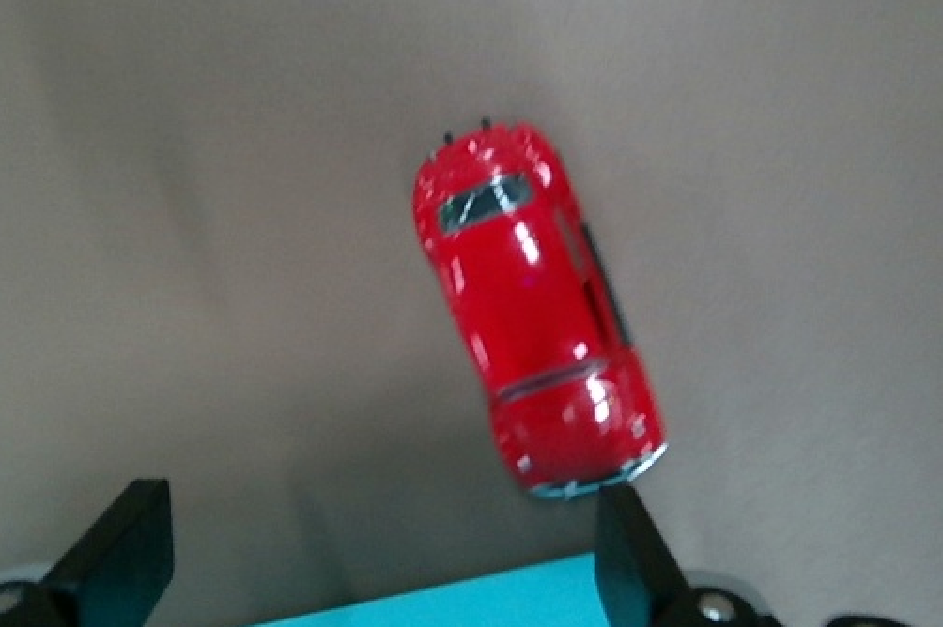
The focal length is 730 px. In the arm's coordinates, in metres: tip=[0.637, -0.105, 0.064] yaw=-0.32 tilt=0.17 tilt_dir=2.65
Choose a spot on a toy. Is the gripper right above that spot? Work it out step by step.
Toy: pixel (532, 327)
Spot straight below the gripper: (430, 420)
Offset right in the image ≈ 0.032 m
Offset up in the image ≈ 0.035 m
Image right, in the arm's axes = (cos(yaw), sin(yaw)) = (cos(-0.32), sin(-0.32)) = (0.949, -0.315)
Image up, in the arm's axes = (-sin(yaw), cos(yaw)) = (0.315, 0.949)
Move = offset right · image right + offset up · image up = 0.032 · (0.949, -0.315) + 0.035 · (0.315, 0.949) = (0.041, 0.023) m
Target = tip + move = (0.637, -0.105) + (0.041, 0.023) = (0.678, -0.082) m
Length of the move = √(0.041² + 0.023²) = 0.047 m
Lined up (within 0.02 m)? 0.047 ≥ 0.02, so no
